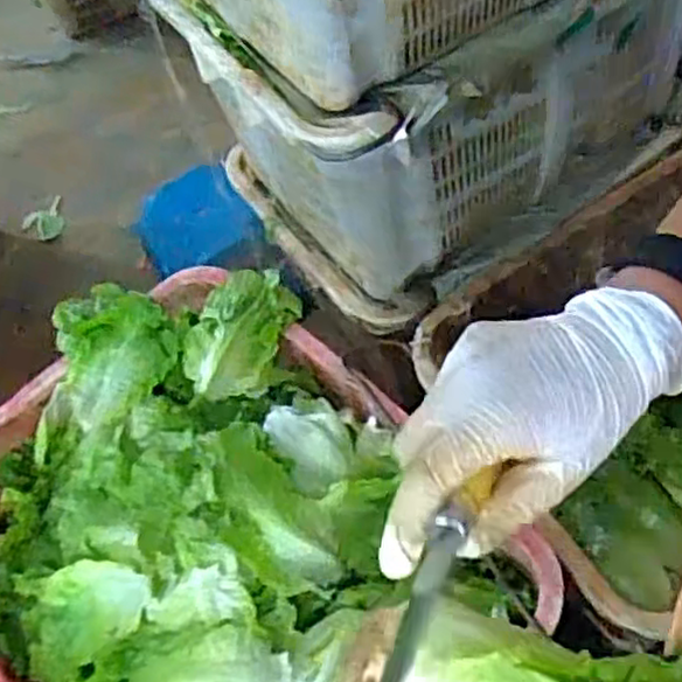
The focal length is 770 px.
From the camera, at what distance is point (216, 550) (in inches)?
31.83

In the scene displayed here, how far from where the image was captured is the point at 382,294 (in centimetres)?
103.5

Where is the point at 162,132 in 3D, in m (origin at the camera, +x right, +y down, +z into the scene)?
(-0.393, -0.481, 1.753)

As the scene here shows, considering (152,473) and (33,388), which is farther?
(33,388)

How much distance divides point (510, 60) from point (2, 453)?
31.14 inches

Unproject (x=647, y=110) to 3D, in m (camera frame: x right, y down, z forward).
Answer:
(0.454, -0.342, 1.049)

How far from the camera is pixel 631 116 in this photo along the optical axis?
3.344ft

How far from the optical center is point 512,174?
3.169 ft

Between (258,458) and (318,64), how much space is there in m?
0.411

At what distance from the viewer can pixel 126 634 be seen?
2.811 feet

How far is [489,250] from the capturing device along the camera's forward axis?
3.421ft

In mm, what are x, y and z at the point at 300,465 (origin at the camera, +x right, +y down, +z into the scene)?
(-38, 130, 893)

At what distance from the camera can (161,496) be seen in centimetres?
83.2

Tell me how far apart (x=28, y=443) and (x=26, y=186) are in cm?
117.2

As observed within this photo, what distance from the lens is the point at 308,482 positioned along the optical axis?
89.8 cm

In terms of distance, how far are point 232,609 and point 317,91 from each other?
50.5 centimetres

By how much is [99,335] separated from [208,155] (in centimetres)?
89.3

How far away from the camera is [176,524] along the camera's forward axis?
32.42 inches

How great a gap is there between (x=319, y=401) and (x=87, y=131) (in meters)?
1.288
